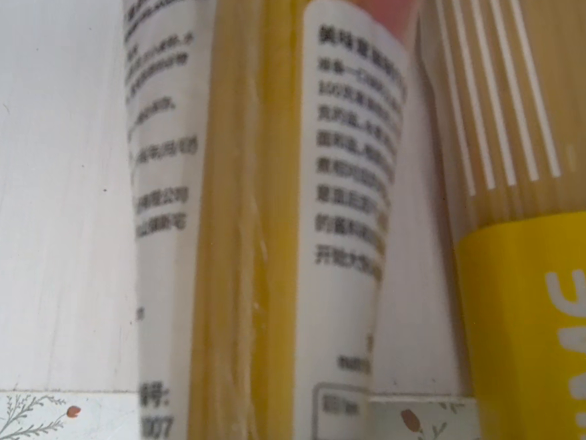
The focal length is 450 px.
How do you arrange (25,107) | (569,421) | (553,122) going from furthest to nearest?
(25,107) > (553,122) > (569,421)

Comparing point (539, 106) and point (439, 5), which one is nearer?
point (539, 106)

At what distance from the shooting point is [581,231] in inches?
5.31

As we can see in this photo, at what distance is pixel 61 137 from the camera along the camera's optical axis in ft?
0.619

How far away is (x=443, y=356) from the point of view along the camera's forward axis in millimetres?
150

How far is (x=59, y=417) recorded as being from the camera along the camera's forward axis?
8.09 inches

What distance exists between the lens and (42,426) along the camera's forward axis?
204 millimetres

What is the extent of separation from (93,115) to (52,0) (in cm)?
7.0

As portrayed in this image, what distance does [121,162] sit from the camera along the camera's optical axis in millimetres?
182

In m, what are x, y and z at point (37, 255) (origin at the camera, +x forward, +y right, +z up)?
(0.169, -0.103, -0.013)

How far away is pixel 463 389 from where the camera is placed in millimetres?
146

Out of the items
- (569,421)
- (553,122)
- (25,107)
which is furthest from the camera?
(25,107)

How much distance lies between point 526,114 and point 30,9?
220 mm

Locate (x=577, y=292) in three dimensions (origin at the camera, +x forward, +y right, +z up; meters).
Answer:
(0.129, 0.076, -0.019)

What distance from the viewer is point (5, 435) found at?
0.203 meters

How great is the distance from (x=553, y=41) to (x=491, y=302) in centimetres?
8.2

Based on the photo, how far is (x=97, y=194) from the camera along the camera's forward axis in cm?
17.7

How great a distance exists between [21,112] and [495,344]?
0.206m

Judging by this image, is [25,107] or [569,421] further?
[25,107]

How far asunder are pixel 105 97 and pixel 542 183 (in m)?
0.169

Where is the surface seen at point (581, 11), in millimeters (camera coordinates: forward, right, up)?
(162, 91, 61)

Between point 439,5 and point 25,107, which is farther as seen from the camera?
point 25,107

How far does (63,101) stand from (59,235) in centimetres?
6.0
